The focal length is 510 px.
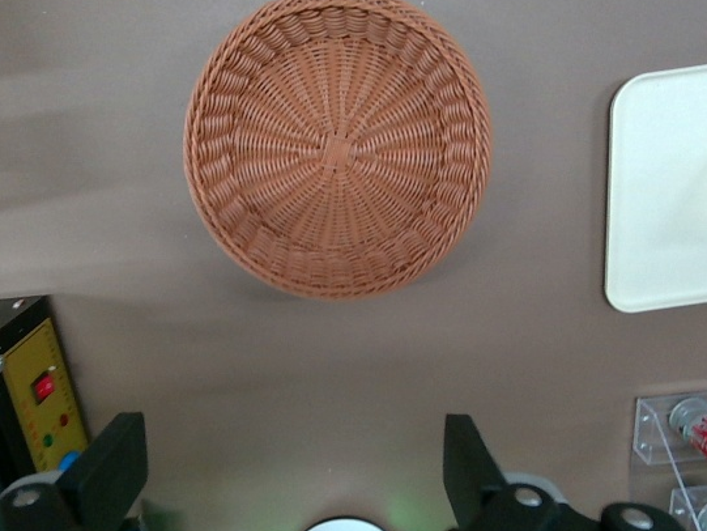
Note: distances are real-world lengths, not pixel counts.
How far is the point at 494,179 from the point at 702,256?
0.267m

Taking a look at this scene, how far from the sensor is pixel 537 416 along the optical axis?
65.6cm

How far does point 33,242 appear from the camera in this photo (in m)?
0.547

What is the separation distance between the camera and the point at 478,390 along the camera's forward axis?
639 mm

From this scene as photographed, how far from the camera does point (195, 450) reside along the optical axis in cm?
64.5

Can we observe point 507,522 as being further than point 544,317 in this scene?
No

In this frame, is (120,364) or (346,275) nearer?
(346,275)

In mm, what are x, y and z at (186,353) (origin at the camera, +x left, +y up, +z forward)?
(200, -105, 600)

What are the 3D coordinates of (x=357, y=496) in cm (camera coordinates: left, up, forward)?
(-0.5, -30.9, 68.2)

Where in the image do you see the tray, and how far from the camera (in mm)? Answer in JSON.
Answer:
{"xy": [673, 200], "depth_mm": 571}

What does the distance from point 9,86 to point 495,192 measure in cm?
51.7

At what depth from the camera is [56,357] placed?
565 millimetres

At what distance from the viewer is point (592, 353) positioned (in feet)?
2.067

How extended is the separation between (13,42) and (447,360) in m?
0.577

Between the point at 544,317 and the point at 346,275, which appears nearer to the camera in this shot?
the point at 346,275

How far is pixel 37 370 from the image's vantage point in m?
0.526

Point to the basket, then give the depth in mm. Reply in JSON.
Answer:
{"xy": [336, 140], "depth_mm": 517}

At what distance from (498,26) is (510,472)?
21.53 inches

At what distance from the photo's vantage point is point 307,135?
515mm
